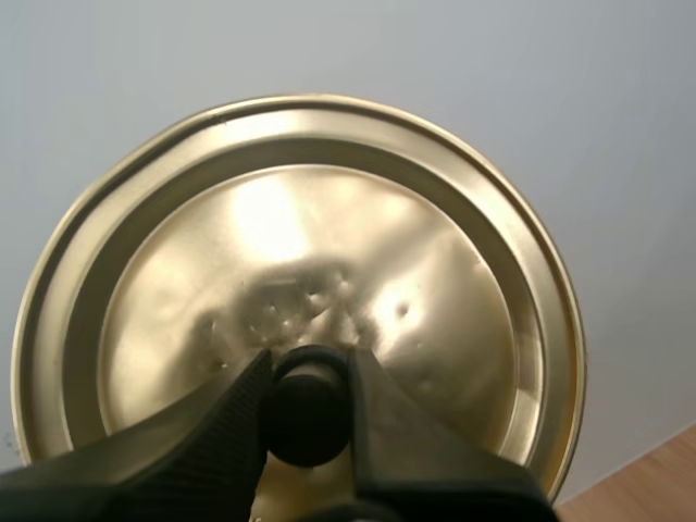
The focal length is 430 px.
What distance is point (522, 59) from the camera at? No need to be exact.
12 in.

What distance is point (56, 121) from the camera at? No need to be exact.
10 in.

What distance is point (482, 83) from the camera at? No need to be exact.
12 in.

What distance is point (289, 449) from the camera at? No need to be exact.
4 in.

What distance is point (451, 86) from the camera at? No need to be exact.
12 in.

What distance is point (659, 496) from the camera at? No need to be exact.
20 in.

